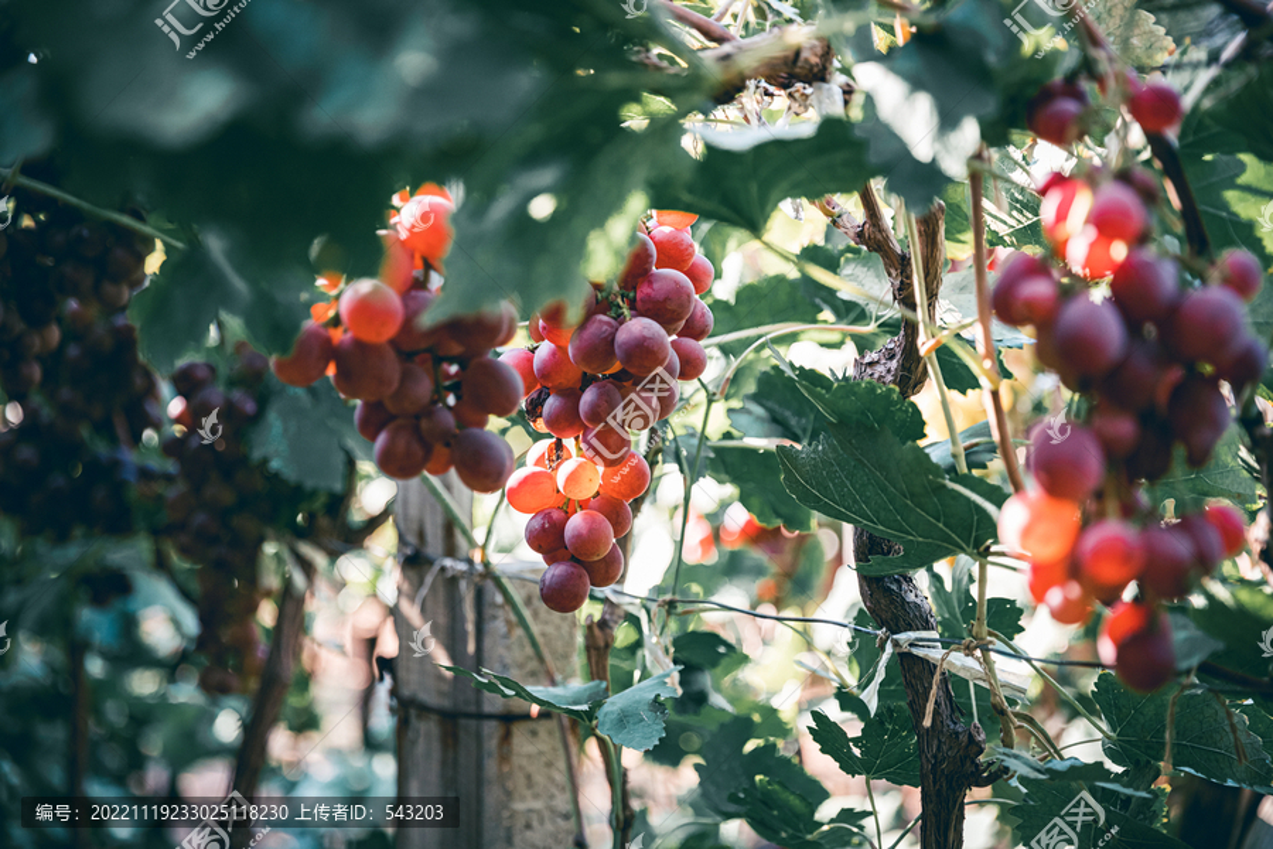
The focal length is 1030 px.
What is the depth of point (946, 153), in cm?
33.8
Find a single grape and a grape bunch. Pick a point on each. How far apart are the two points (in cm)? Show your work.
Single grape: pixel (1038, 525), depth ≈ 29.7 cm
Grape bunch: pixel (1123, 395), depth ≈ 29.2 cm
Gap in the image plane ≈ 4.3 cm
Depth gap = 29.7 − 29.2 = 0.5 cm
Total distance = √(gap in the image plane² + depth gap²) = √(4.3² + 0.5²) = 4.3 cm
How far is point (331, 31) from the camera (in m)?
0.301
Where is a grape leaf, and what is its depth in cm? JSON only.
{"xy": [886, 474], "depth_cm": 41.5}
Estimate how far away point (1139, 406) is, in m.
0.291
